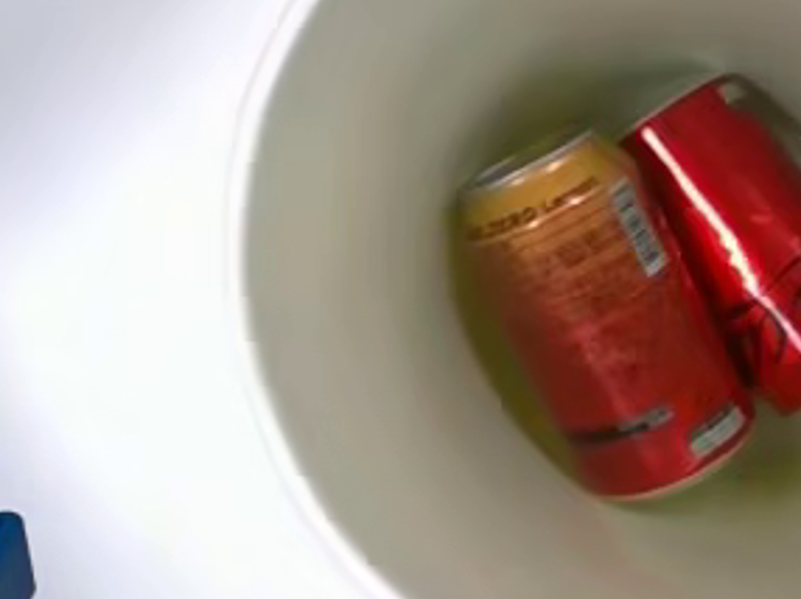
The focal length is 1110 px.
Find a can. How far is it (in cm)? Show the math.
Location: (597, 303)
Edges: (519, 155), (692, 479)
Span in pixels = sqrt((692 - 519)**2 + (479 - 155)**2) = 367 px
Physical span ~ 12.0 cm
Depth = focal length * physical span / span in pixels = 1110 * 12.0 / 367 = 36.3 cm
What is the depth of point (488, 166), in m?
0.40
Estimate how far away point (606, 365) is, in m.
0.36
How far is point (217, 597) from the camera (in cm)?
47.9
